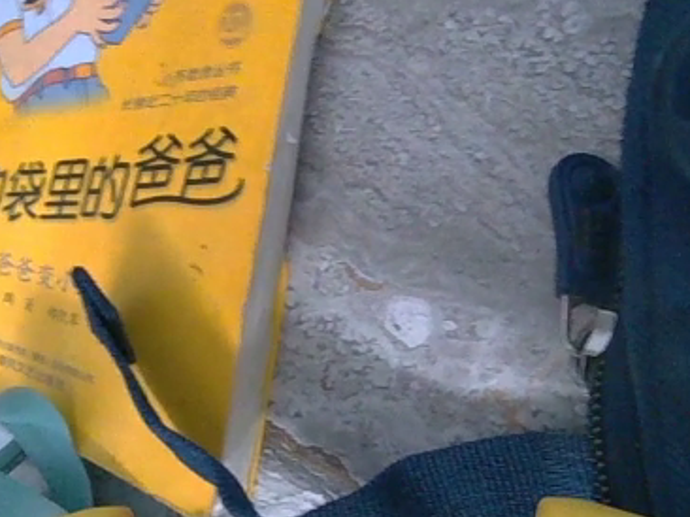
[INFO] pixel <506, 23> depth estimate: 5.7 inches
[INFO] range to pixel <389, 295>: 6.1 inches
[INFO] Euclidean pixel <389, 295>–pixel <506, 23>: 2.3 inches
